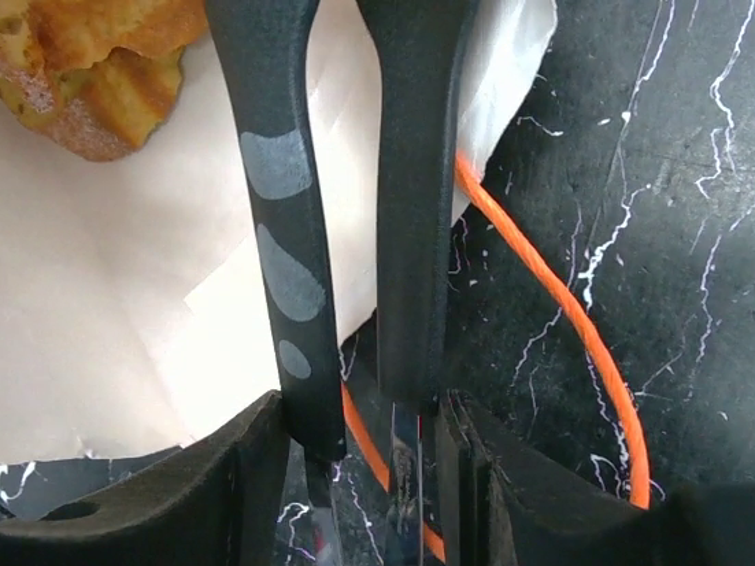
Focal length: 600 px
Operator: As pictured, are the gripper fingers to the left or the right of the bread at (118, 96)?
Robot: right
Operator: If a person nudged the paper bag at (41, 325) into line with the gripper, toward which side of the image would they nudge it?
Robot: right
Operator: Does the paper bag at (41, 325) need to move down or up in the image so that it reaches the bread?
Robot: up
